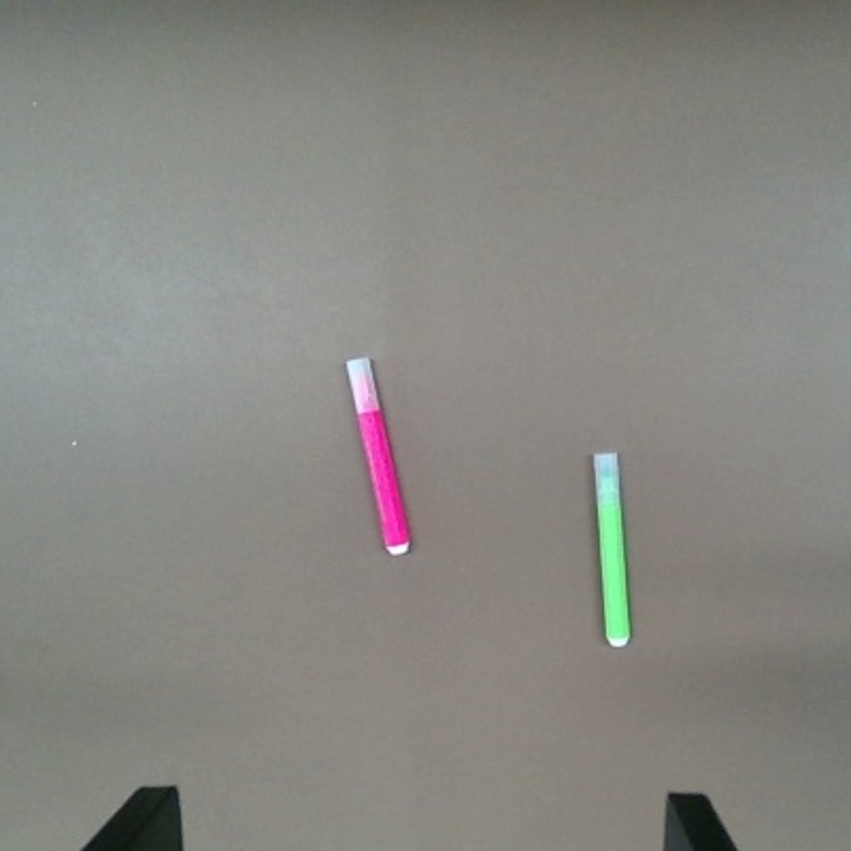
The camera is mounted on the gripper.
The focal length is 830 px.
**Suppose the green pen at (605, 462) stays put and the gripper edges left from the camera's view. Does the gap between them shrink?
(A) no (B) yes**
(A) no

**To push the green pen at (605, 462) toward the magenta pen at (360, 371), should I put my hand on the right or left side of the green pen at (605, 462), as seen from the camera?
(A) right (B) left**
(A) right

